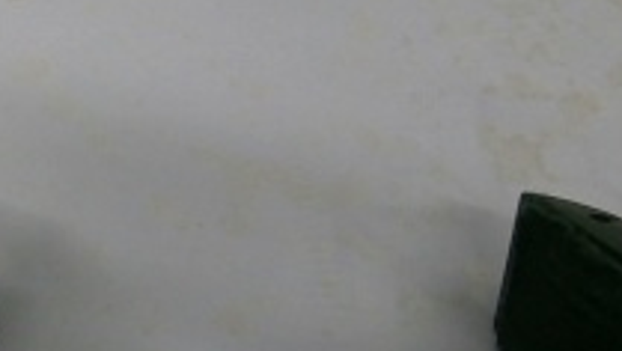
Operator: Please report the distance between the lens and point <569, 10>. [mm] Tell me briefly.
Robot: The camera is 160 mm from point <569, 10>.
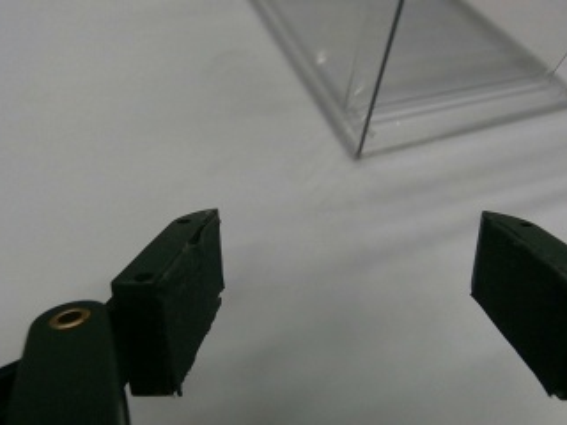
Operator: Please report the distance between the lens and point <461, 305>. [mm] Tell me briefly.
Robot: The camera is 139 mm from point <461, 305>.
